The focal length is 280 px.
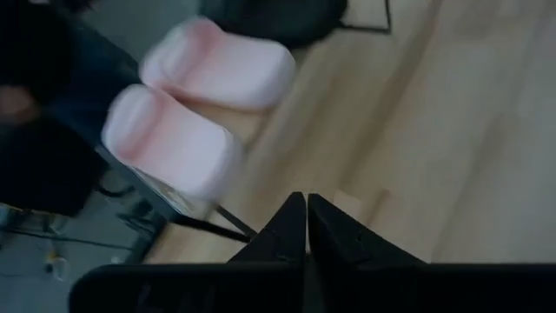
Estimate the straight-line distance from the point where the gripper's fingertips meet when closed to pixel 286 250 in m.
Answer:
0.05

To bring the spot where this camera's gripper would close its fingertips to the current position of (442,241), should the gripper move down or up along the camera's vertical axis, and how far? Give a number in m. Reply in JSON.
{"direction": "down", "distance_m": 0.071}

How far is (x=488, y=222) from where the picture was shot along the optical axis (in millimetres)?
297

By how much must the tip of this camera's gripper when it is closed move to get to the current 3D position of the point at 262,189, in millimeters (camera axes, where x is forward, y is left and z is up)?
(332, 37, -27)

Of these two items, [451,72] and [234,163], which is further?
[451,72]

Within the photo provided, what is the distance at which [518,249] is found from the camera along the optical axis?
277 millimetres

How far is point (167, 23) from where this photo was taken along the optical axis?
2.65 meters

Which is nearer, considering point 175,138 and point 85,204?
point 175,138

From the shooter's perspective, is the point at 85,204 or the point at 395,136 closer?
the point at 395,136

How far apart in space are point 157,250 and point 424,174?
43.7cm

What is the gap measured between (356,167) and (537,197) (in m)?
0.19

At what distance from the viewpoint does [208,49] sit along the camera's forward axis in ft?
1.18

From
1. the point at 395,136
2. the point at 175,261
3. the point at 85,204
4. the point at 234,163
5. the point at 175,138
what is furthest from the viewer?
the point at 85,204

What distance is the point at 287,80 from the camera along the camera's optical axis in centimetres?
30.2

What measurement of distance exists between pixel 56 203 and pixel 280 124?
7.081ft

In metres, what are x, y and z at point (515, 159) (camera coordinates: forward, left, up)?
(0.308, -0.261, 0.000)

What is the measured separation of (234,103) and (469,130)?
286mm

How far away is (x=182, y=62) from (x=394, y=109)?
0.29 meters

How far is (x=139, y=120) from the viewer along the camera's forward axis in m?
0.34

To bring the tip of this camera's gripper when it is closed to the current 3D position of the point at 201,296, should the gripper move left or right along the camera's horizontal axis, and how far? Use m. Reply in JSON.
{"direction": "left", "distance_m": 0.020}

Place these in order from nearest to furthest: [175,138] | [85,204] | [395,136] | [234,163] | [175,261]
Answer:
[234,163]
[175,138]
[395,136]
[175,261]
[85,204]

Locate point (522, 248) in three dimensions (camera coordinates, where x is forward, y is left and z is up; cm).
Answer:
(27.6, -24.1, -8.8)

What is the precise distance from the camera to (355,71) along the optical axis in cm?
45.5

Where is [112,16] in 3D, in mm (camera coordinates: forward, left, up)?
(3300, 1984, 1689)

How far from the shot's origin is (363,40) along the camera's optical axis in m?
0.47

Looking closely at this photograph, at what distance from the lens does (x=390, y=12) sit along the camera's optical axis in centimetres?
47.2
